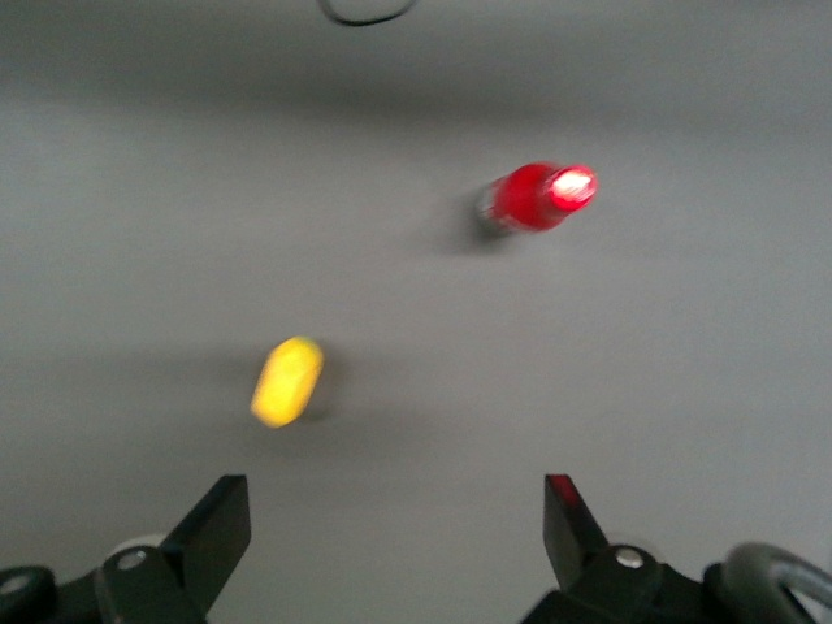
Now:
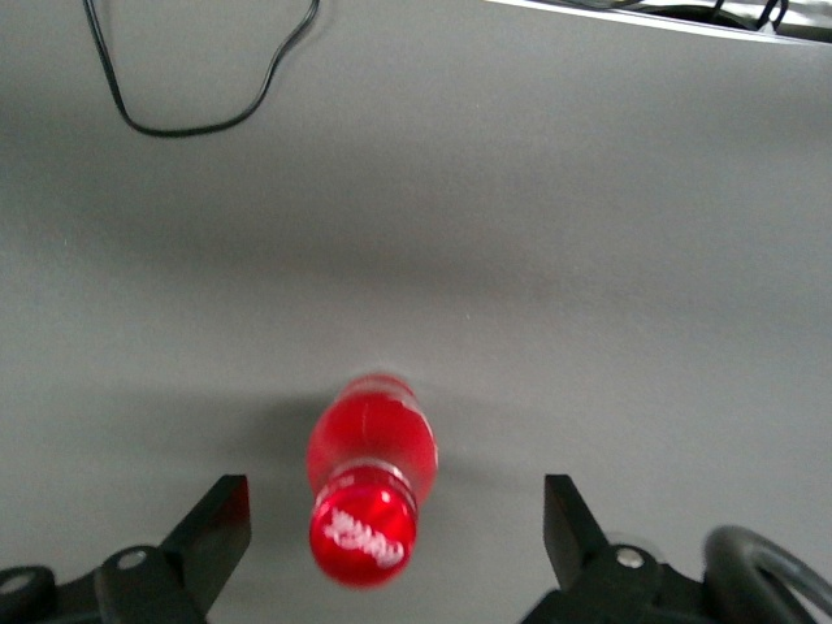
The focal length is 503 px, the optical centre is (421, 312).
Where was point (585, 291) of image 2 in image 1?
[630, 122]
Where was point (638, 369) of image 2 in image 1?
[664, 172]
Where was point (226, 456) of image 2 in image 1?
[411, 237]
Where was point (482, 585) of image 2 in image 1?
[567, 309]
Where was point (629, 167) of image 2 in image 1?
[662, 31]
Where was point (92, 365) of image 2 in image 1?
[325, 184]
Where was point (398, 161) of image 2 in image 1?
[507, 37]
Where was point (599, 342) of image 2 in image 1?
[639, 155]
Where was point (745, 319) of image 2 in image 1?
[736, 136]
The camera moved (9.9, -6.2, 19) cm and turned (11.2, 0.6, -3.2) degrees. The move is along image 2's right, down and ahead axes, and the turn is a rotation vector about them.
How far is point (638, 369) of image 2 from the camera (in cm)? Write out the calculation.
In image 1: (664, 172)
Lens distortion: small
Corrected for the turn = (664, 172) rotated by (-11.2, -0.6, 3.2) degrees = (655, 287)
Disparity in y = 287 − 369 = -82 px
Pixels from centre = 287 − 312 = -25 px
Depth = (focal length × move down − pixels from centre × move ahead) ÷ disparity = (503 × (-6.2) − (-25) × 19) ÷ (-82) = (-3118.6 − (-475)) ÷ (-82) = -2643.6 ÷ (-82) = 32.2 cm
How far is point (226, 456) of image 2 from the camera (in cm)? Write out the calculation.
In image 1: (411, 237)
Lens distortion: small
Corrected for the turn = (411, 237) rotated by (-11.2, -0.6, 3.2) degrees = (407, 335)
Disparity in x = 407 − 226 = 181 px
Pixels from centre = 407 − 421 = -14 px
Depth = (focal length × move right − pixels from centre × move ahead) ÷ disparity = (503 × 9.9 − (-14) × 19) ÷ 181 = (4979.7 − (-266)) ÷ 181 = 5245.7 ÷ 181 = 29.0 cm
